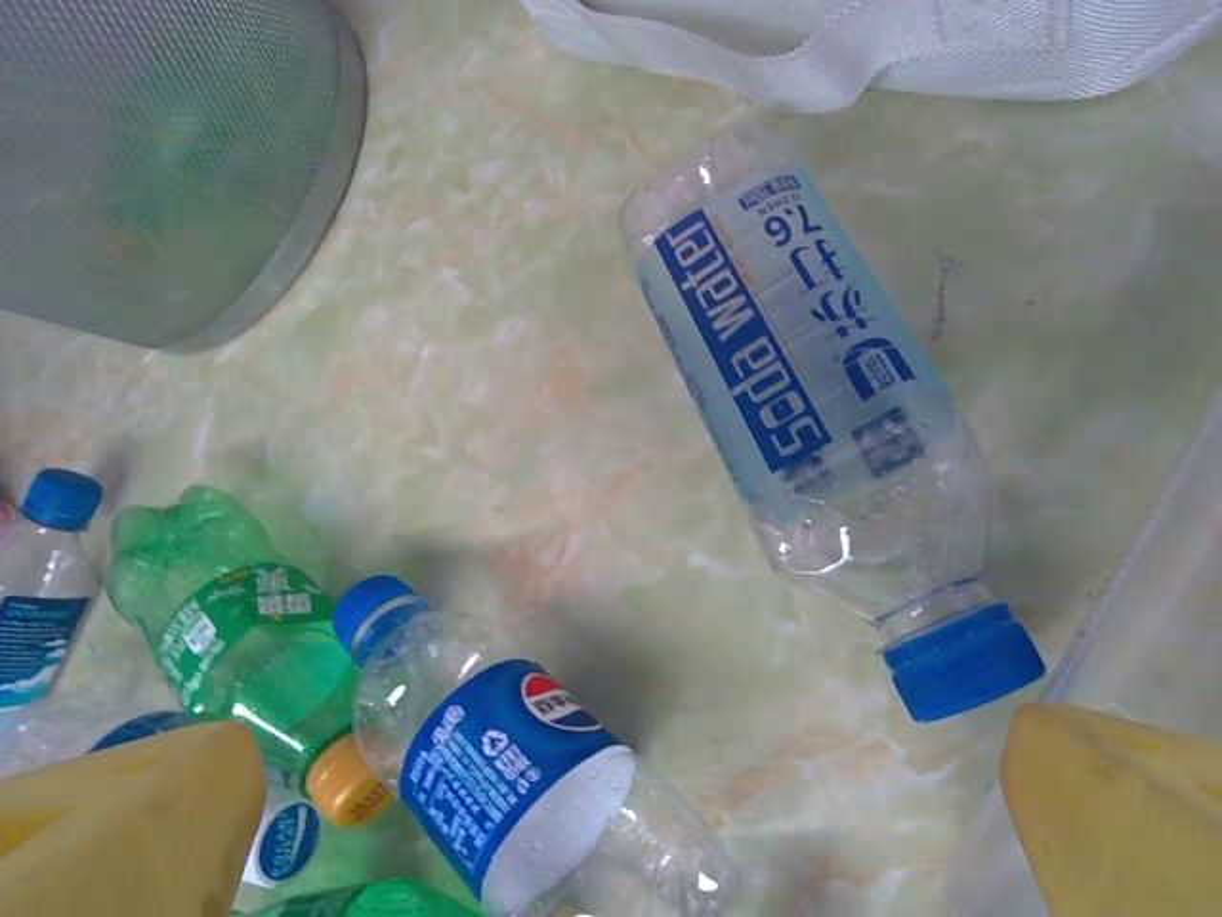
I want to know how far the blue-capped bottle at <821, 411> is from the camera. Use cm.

17.4 cm.

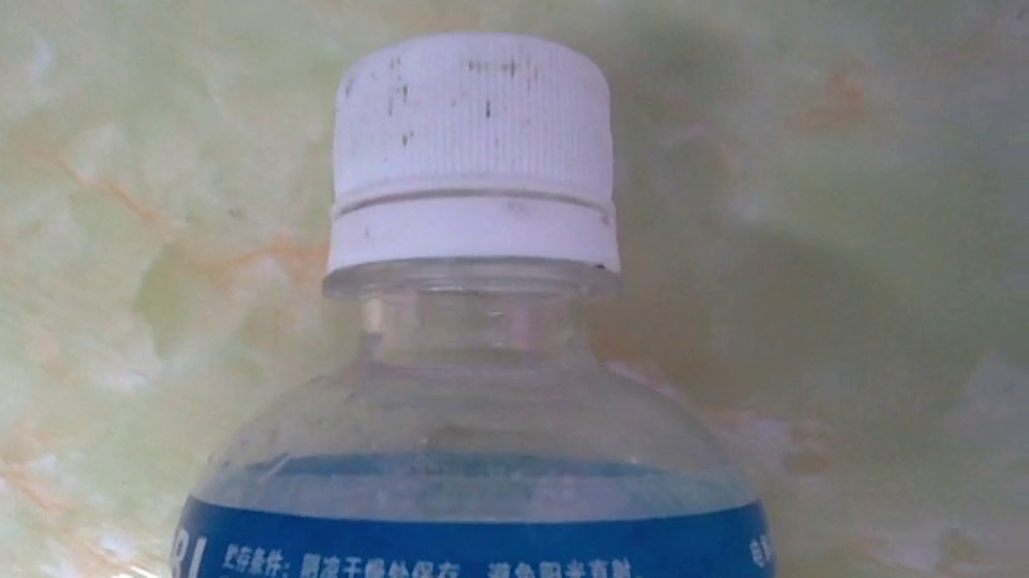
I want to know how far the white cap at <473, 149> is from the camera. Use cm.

7.8 cm.

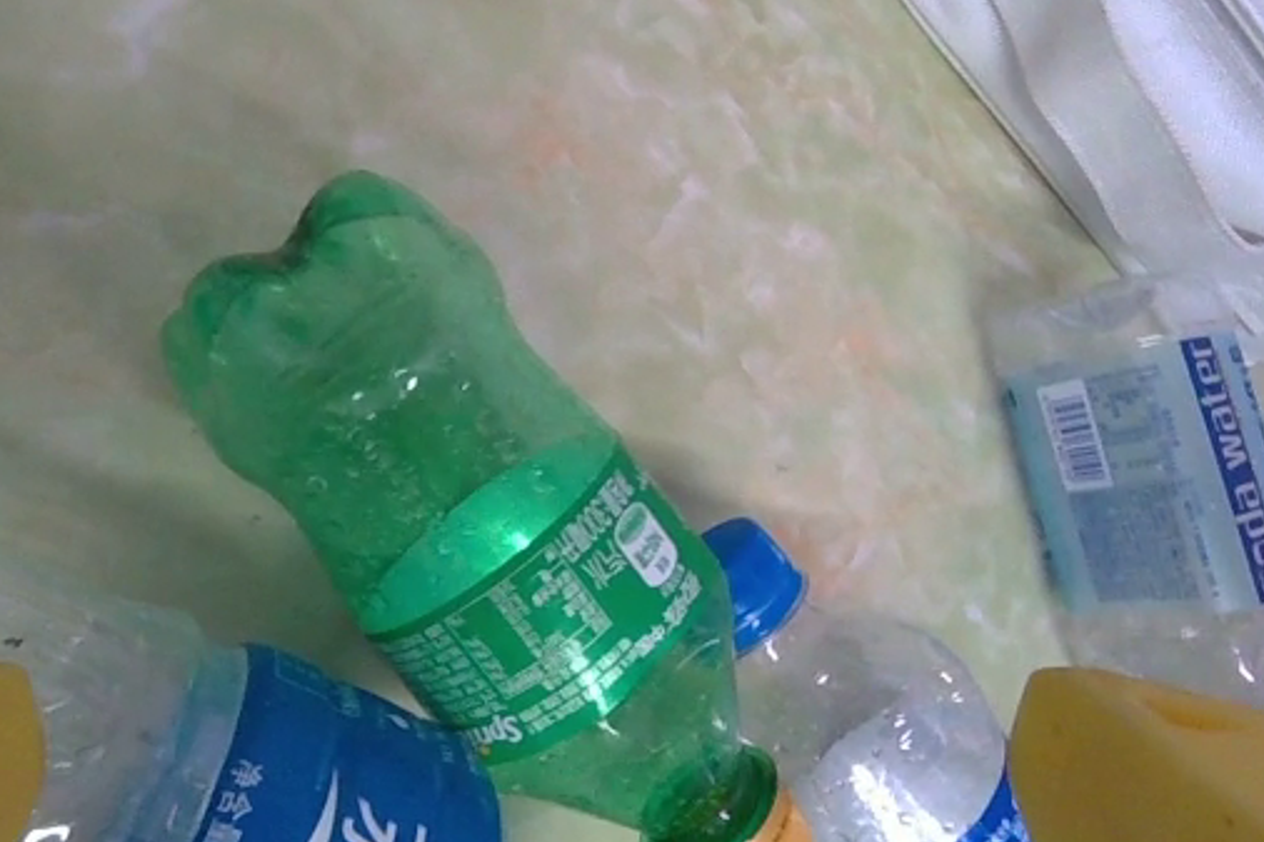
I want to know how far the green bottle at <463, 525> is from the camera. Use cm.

16.3 cm.

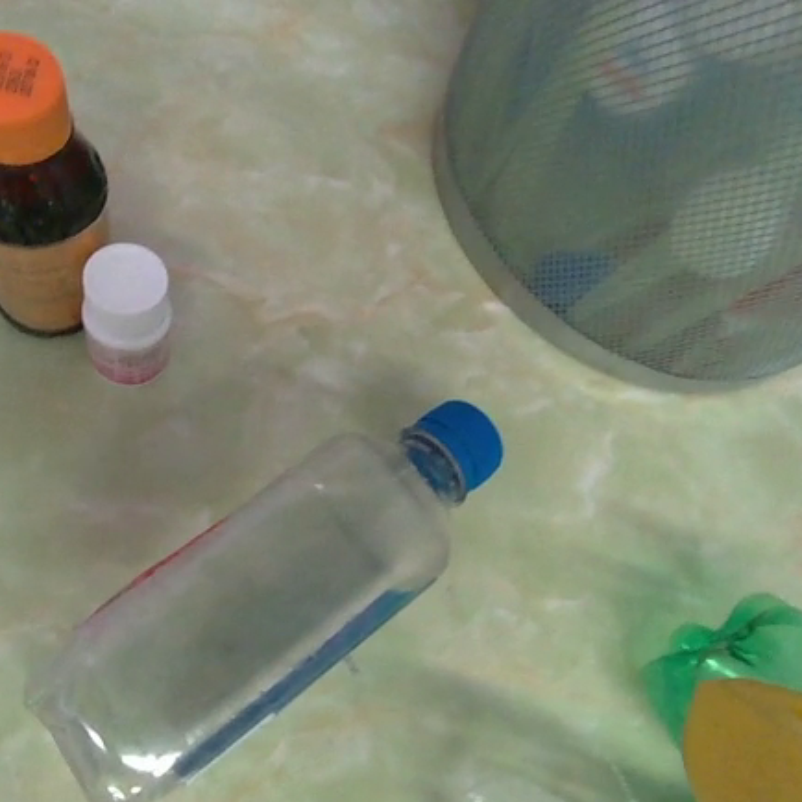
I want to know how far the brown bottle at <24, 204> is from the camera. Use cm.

19.7 cm.

